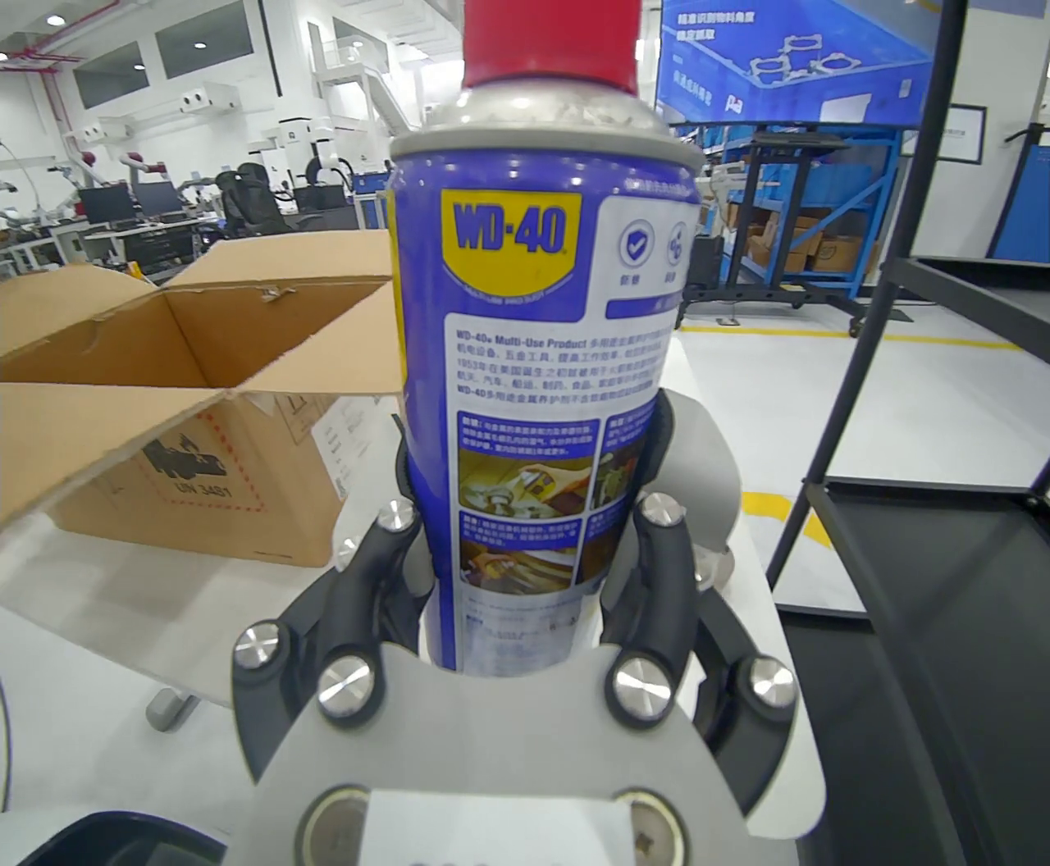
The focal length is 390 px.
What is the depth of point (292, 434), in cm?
25.9
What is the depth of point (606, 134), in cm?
5.5
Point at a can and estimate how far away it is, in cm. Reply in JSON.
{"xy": [533, 345], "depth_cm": 6.7}
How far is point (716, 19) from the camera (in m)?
1.643
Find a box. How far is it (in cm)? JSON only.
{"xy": [189, 394], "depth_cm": 20.5}
